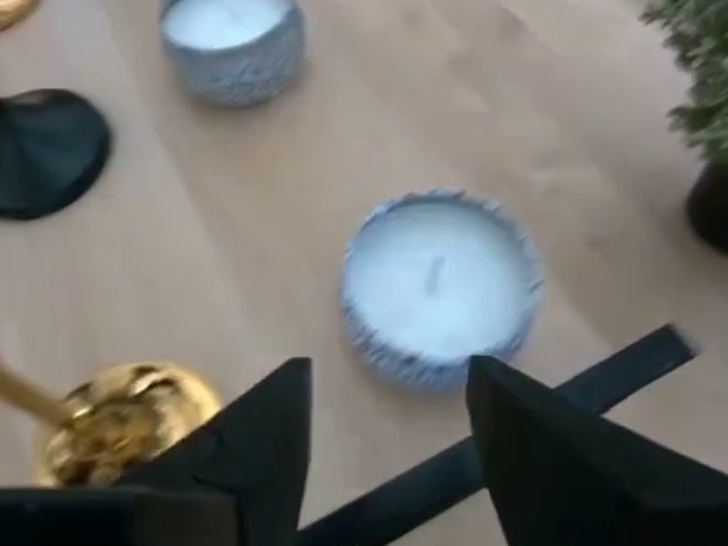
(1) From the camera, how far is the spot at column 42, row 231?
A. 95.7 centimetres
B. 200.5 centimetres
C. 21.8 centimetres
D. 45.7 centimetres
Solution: C
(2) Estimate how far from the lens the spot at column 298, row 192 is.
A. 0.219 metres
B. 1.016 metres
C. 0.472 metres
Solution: A
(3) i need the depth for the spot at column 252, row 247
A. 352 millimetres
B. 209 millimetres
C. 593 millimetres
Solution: B
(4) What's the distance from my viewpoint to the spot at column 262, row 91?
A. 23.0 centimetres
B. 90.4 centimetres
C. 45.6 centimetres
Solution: A
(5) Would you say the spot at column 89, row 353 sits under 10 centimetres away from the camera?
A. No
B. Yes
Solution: A
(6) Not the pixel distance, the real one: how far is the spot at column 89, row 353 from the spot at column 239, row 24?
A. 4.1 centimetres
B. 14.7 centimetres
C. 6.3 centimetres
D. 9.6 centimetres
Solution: B
